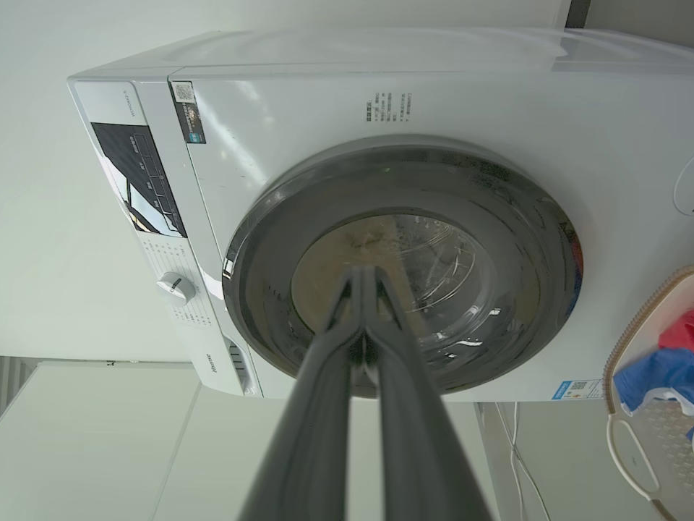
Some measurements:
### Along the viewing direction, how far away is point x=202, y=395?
135.5 centimetres

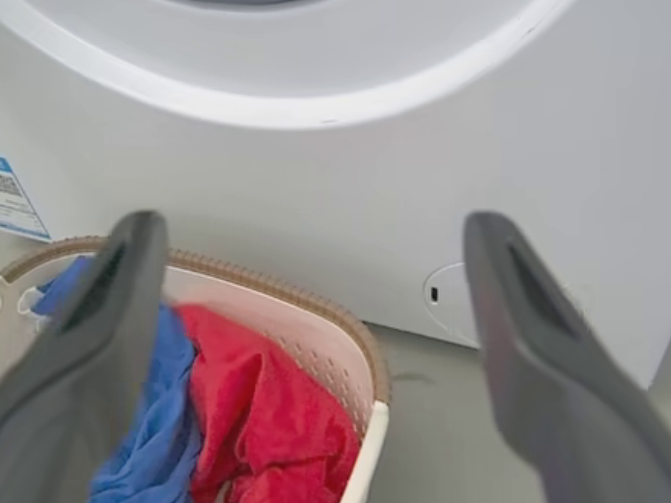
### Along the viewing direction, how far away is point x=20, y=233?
72.2 centimetres

